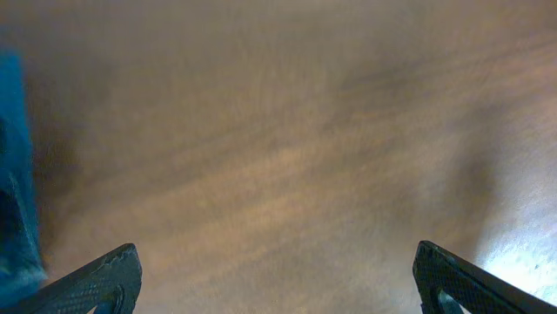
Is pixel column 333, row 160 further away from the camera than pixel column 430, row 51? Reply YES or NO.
NO

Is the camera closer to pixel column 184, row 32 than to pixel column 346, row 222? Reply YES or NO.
NO

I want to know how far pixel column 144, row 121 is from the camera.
0.324 m

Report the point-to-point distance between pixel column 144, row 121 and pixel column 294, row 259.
0.228 m

